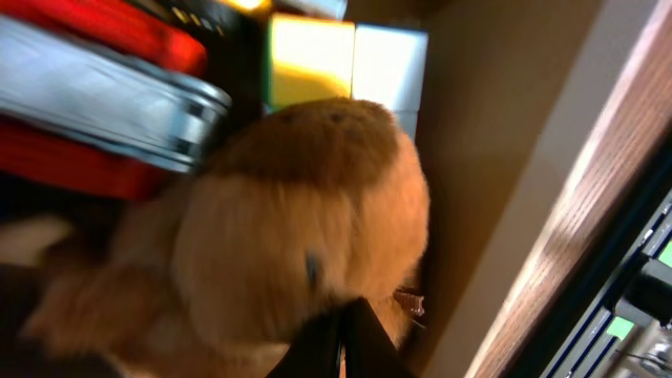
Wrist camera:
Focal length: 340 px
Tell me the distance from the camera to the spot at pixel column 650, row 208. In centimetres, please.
~22.6 cm
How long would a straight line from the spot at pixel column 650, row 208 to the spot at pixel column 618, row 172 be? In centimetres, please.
~3.2 cm
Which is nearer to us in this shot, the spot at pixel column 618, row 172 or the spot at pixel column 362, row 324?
The spot at pixel column 362, row 324
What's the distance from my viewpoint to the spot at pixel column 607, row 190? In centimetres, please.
~22.9 cm
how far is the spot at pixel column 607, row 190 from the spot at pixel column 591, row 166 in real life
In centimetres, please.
~2.7 cm
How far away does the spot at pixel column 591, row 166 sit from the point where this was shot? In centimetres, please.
~21.8 cm
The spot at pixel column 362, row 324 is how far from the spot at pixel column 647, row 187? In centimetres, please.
~26.0 cm
